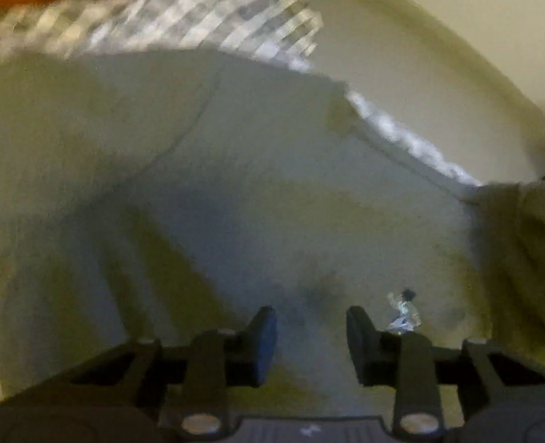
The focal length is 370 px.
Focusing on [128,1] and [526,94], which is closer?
[128,1]

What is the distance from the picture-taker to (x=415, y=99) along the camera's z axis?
43.88 inches

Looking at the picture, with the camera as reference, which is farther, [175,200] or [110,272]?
[175,200]

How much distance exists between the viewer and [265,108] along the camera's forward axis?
236 millimetres

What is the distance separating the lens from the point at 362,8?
1347 millimetres

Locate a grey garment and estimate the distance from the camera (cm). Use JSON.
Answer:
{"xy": [193, 195], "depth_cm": 19.0}

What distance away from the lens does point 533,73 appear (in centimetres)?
143.0

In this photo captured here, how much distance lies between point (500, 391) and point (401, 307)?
6.17 inches

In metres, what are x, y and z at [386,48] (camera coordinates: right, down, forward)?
(0.405, -0.642, 1.228)

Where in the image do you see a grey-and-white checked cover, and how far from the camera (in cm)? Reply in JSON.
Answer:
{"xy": [224, 11], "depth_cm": 33.1}

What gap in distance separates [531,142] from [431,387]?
1.829 metres

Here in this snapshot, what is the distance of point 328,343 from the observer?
18.5cm

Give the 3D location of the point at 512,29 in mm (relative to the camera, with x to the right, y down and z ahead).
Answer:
(1115, -935, 1341)

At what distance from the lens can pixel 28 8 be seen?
234mm

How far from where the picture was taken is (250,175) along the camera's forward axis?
212mm

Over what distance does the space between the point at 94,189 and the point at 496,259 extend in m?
0.275

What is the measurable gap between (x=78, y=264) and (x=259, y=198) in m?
0.104

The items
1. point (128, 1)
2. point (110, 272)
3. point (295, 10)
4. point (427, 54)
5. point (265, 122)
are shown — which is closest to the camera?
point (110, 272)

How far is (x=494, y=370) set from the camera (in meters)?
0.070

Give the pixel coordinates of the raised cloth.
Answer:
[533, 264]
